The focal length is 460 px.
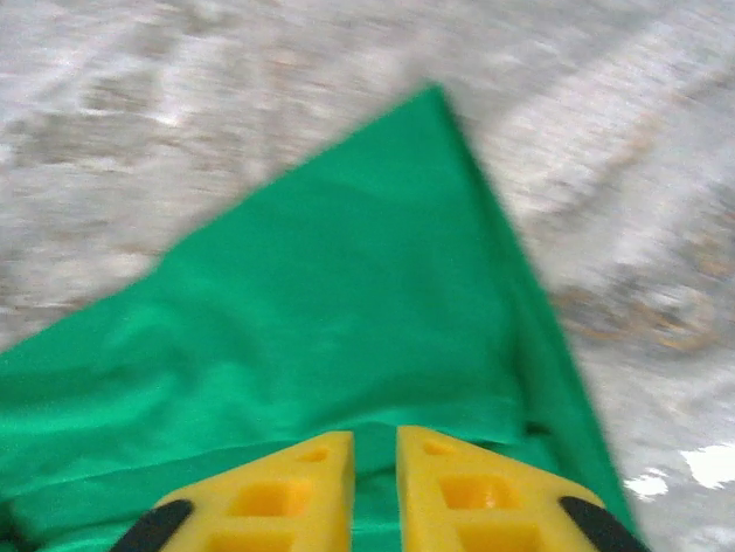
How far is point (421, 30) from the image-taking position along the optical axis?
163mm

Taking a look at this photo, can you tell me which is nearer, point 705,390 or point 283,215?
point 705,390

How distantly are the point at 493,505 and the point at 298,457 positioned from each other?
3.3 cm

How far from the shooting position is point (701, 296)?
5.59 inches

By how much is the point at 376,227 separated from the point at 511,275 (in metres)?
0.053

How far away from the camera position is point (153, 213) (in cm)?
22.7

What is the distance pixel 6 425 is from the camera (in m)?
0.281

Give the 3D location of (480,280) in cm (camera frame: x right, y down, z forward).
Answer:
(4.1, 0.1, 16.6)

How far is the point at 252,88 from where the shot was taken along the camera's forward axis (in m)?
0.194

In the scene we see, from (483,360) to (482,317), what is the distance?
0.65 inches

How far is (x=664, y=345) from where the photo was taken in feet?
0.486

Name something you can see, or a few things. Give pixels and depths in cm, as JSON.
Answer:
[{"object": "green cloth", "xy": [347, 301], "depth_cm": 18.8}]

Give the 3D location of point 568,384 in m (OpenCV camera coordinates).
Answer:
(0.070, 0.038, 0.158)

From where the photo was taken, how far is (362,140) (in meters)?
0.175

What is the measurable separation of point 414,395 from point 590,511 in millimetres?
121

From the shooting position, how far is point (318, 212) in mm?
186

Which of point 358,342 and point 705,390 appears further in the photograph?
point 358,342

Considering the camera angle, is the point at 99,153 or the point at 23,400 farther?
the point at 23,400
